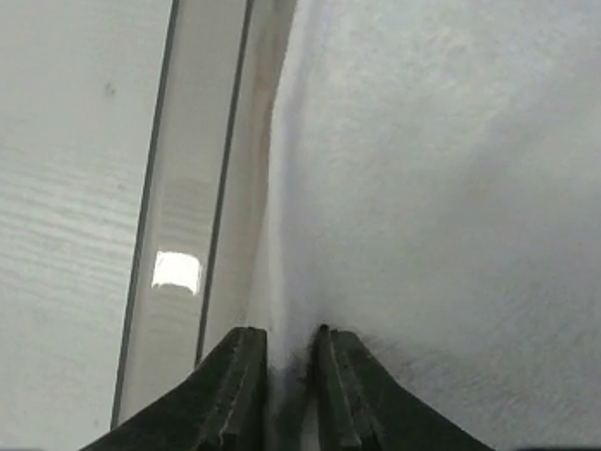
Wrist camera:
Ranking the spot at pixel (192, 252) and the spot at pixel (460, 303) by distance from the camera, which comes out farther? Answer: the spot at pixel (192, 252)
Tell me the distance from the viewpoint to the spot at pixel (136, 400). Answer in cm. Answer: approx. 22.7 centimetres
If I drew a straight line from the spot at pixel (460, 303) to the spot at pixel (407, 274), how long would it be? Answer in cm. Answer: approx. 1.6 centimetres
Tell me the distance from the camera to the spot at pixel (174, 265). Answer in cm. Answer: approx. 23.0 centimetres
